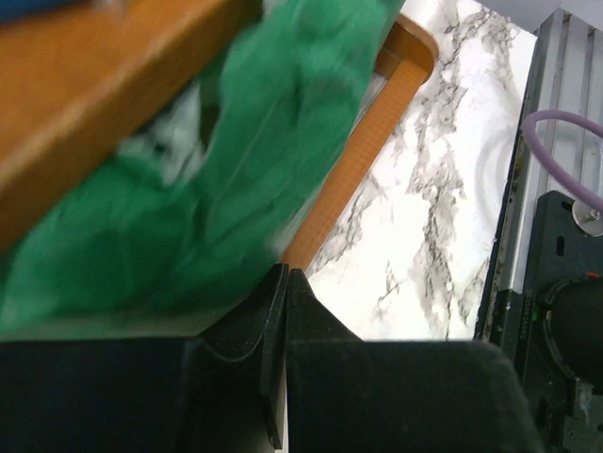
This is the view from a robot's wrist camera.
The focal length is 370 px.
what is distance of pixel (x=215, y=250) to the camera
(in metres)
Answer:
0.083 m
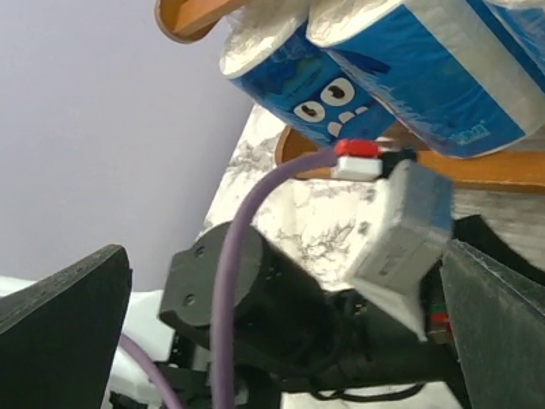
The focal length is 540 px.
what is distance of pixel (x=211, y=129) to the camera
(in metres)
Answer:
1.009 m
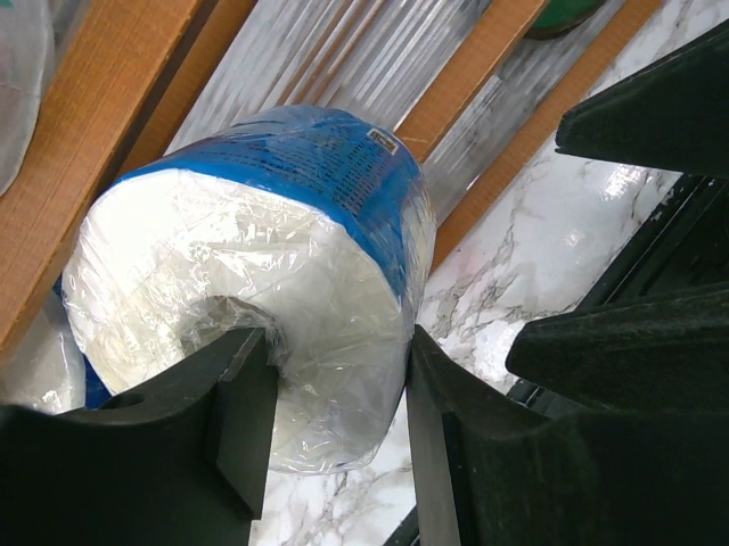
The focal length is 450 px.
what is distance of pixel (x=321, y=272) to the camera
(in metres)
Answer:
0.107 m
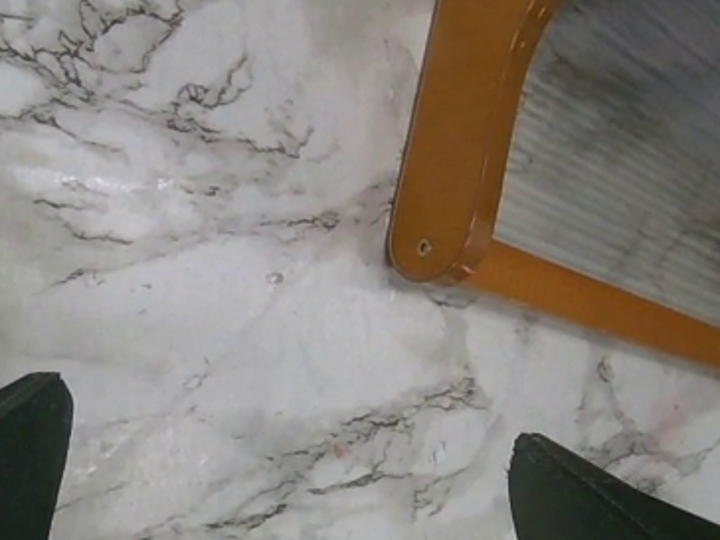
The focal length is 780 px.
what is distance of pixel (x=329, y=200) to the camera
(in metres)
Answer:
0.270 m
